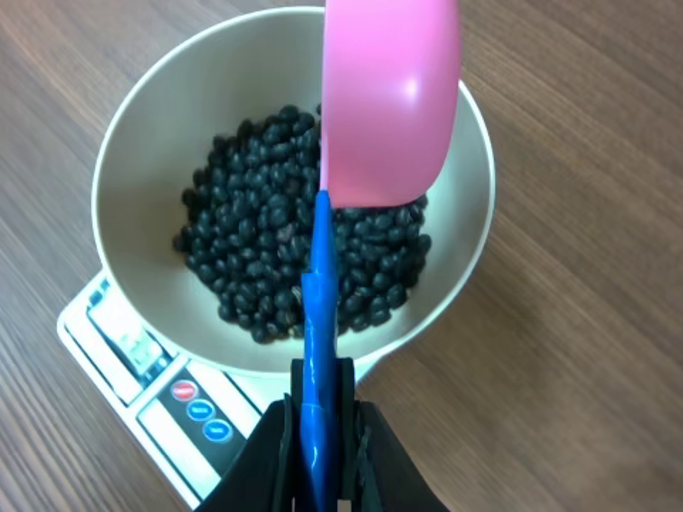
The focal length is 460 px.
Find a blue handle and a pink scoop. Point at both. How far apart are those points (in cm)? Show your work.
Blue handle: at (319, 282), depth ≈ 9.4 cm
Pink scoop: at (392, 37), depth ≈ 10.3 cm
Gap across the image ≈ 5.7 cm
Depth gap = 10.3 - 9.4 = 0.9 cm
Total distance = √(gap across the image² + depth gap²) = √(5.7² + 0.9²) = 5.8 cm
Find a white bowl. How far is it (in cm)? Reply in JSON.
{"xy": [242, 70], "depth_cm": 23.5}
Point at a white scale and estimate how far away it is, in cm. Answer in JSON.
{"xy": [189, 407], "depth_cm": 24.9}
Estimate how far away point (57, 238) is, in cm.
30.7
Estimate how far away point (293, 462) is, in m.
0.079
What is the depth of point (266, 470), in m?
0.066
